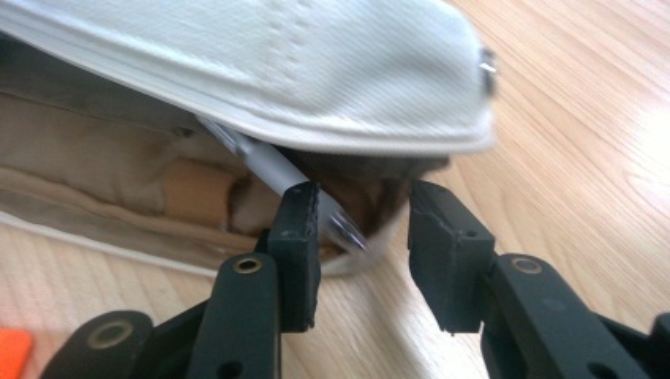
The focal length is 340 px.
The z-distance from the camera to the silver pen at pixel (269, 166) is 4 in.
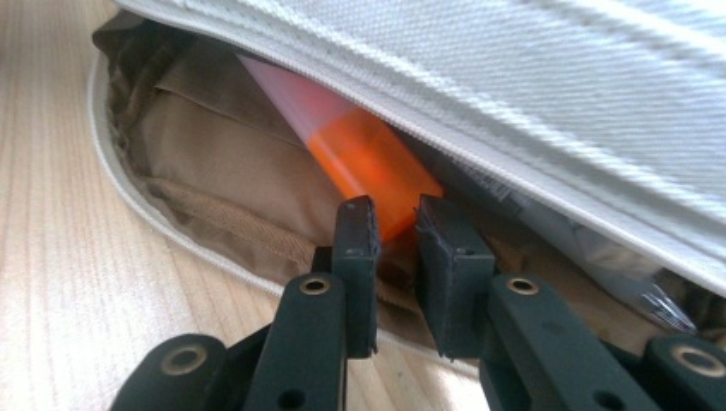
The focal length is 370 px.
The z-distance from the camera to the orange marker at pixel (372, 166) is 4 in.
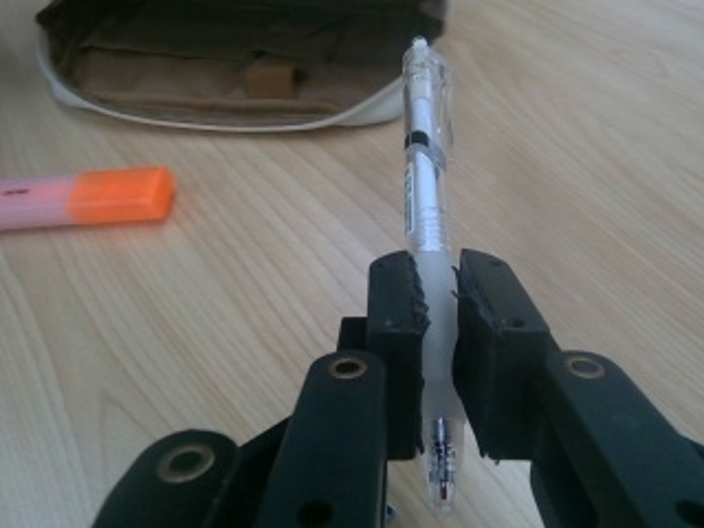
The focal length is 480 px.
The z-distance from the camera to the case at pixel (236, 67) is 10 in.
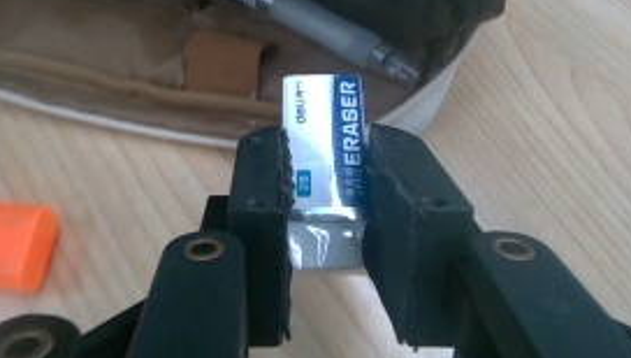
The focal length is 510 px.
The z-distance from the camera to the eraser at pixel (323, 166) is 4 in.
